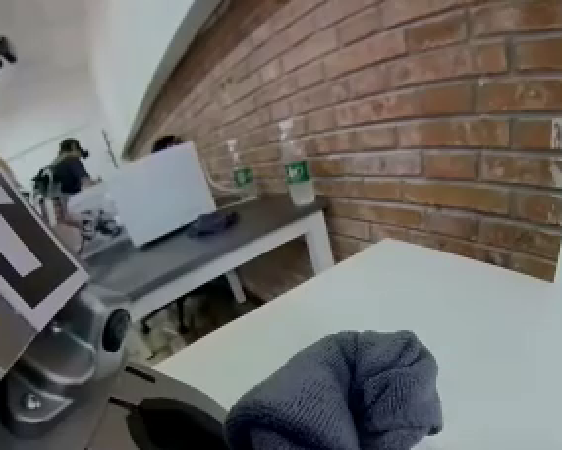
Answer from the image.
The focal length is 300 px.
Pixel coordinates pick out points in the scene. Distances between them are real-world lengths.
Give me the direct distance from the point at (195, 158) to the point at (248, 217).

approximately 26.3cm

Please determine how far apart the point at (311, 268) and the point at (360, 291) are.

approximately 71.0cm

Please tell me the depth of the point at (340, 268) as seen from the camera.

approximately 38.9cm

For this image, determine the depth of the point at (195, 158).

approximately 95.1cm

Tell me how far into the scene the point at (175, 368) sits, measured from the camera.

approximately 28.9cm

State how much farther from the camera the point at (311, 268) is than the point at (240, 236).

approximately 29.2cm

The point at (248, 217) nearer to the lens than the point at (360, 291)? (Y/N)

N

